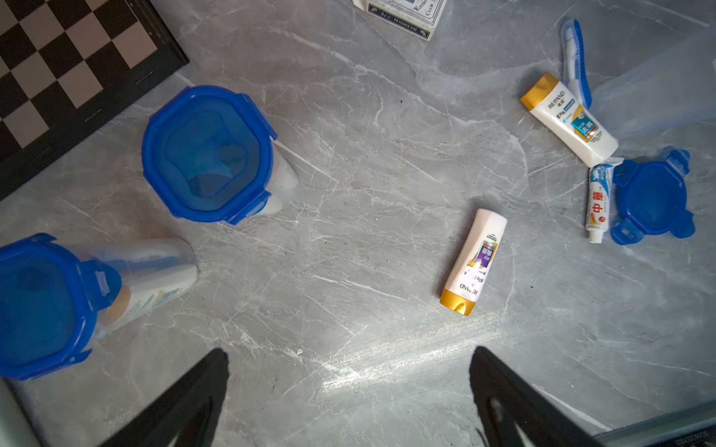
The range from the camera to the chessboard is 272 millimetres.
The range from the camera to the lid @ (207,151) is 169 millimetres.
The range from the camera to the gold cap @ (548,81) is 296 millimetres.
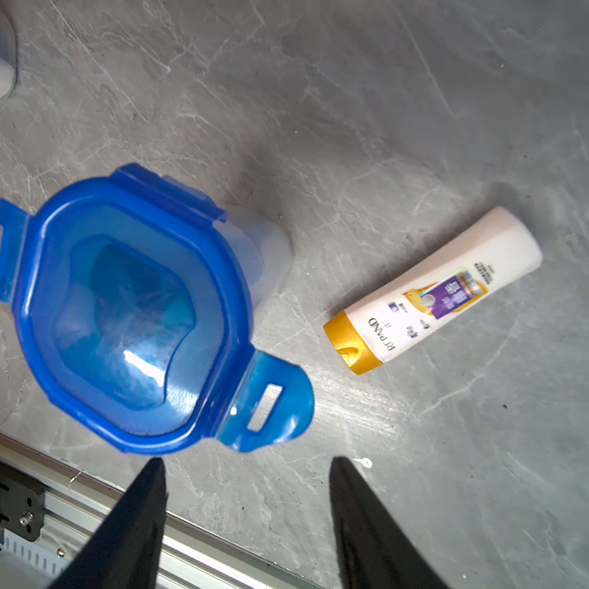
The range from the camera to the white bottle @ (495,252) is 177 millimetres.
